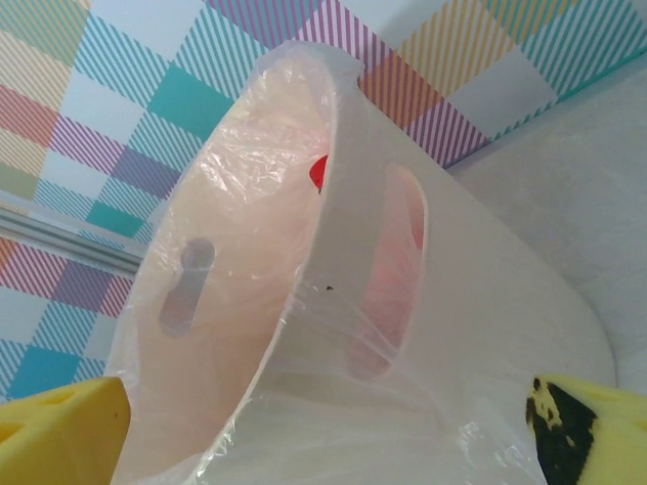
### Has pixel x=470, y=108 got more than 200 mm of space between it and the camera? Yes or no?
Yes.

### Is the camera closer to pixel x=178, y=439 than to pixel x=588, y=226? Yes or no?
Yes.

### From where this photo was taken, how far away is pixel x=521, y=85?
441 mm.

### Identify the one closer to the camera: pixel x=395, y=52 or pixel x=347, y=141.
Pixel x=347, y=141.

